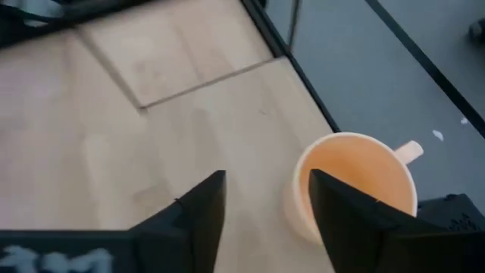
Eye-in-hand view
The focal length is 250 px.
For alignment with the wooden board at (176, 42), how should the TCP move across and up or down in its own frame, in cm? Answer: 11.9 centimetres left, 6.0 centimetres up
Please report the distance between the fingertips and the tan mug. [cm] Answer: 11.8 centimetres
